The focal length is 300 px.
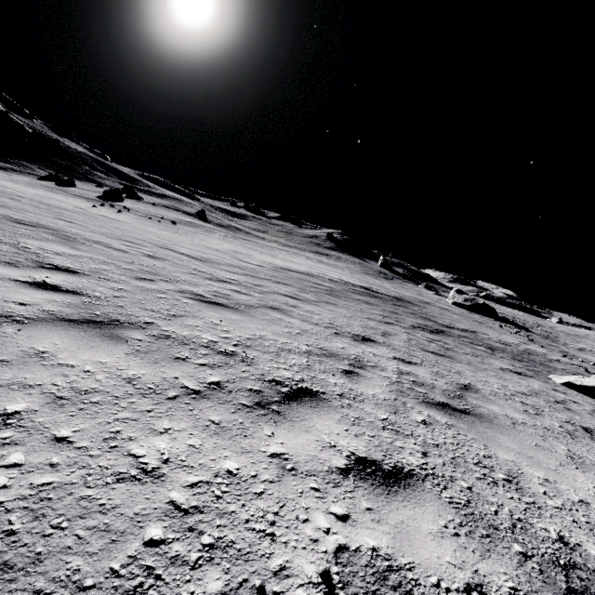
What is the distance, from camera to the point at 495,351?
1230 centimetres

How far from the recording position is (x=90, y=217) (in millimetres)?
13242

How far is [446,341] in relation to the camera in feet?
35.3

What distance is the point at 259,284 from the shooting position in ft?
32.2

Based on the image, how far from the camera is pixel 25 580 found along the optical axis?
0.96 m

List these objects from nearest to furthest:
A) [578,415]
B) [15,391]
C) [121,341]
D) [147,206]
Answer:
[15,391]
[121,341]
[578,415]
[147,206]

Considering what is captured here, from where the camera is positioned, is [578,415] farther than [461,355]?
No

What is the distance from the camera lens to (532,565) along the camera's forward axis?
1730mm

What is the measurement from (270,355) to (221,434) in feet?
5.91

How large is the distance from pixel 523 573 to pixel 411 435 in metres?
1.26

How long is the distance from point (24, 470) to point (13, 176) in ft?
123

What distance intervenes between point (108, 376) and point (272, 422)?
1282mm

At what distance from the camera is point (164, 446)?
1.72 metres

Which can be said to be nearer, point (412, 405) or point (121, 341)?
point (121, 341)

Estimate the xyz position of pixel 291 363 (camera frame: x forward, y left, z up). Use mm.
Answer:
(3766, 76, -830)

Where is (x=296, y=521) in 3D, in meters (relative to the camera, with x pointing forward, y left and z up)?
(1.51, 0.01, -1.13)

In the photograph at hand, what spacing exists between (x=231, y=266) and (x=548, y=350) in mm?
21260

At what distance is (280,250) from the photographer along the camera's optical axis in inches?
1320

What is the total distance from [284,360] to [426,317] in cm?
1482

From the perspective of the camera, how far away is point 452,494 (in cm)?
217

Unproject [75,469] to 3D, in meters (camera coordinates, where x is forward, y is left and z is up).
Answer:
(1.40, 1.04, -0.81)

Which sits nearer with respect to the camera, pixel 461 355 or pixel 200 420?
pixel 200 420

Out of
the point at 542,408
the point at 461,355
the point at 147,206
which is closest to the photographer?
the point at 542,408
